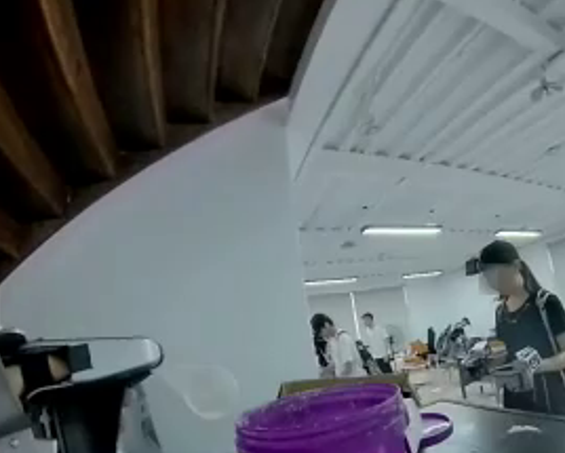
<question>Need depth of the surface at column 559, row 209 from the camera. [meters]</question>
<answer>Relative to the camera, the surface at column 559, row 209 sits at a depth of 3.52 m.</answer>
<question>From the viewpoint of this shot, is the surface at column 150, row 169 under 2.4 m away?</question>
<answer>yes</answer>
<question>Can you tell how far the surface at column 201, row 169 is from the camera (meters)?</question>
<answer>Relative to the camera, the surface at column 201, row 169 sits at a depth of 1.82 m.</answer>
<question>Guess how far the surface at column 498, row 262 is from the lens. [meters]</question>
<answer>The camera sees the surface at column 498, row 262 at a depth of 1.13 m.</answer>
<question>Can you see whether the surface at column 555, row 114 or the surface at column 201, row 205 is farther from the camera?</question>
<answer>As for the surface at column 555, row 114 and the surface at column 201, row 205, the farther away is the surface at column 555, row 114.</answer>
<question>I'd like the distance from the camera to the surface at column 332, row 230. [meters]</question>
<answer>From the look of it, the surface at column 332, row 230 is 4.40 m from the camera.</answer>
